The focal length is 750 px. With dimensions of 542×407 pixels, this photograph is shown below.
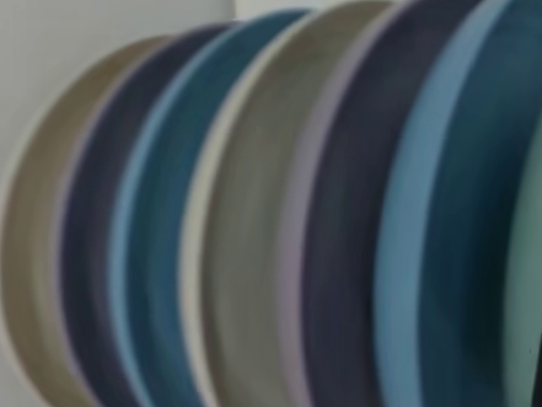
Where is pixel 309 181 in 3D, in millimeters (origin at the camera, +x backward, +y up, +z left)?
(-208, 6, -11)

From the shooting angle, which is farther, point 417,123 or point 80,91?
point 80,91

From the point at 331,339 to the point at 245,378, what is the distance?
48mm

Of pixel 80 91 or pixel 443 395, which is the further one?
pixel 80 91

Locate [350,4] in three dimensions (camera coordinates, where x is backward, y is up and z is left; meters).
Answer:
(-0.275, 0.073, -0.029)

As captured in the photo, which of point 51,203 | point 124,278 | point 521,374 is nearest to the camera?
point 521,374

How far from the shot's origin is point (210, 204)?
238 mm

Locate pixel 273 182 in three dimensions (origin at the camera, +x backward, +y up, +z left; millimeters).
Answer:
(-250, 7, -1)

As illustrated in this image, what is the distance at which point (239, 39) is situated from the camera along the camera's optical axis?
0.282 meters

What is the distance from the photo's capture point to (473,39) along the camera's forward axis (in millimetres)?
203

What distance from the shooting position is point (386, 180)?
216mm

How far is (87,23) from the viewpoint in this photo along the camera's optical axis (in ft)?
1.365

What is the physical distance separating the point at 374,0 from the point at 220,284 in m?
0.122

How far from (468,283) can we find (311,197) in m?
0.048

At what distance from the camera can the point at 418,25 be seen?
23.6 centimetres

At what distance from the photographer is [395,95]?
225 millimetres

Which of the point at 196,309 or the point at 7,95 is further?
the point at 7,95

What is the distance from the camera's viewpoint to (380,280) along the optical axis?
199 millimetres

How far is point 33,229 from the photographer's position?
1.024 ft

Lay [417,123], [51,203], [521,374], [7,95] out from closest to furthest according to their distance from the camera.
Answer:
[521,374]
[417,123]
[51,203]
[7,95]

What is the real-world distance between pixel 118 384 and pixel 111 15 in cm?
22.4

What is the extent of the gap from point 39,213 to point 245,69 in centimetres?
10.5

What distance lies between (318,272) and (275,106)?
0.072 metres
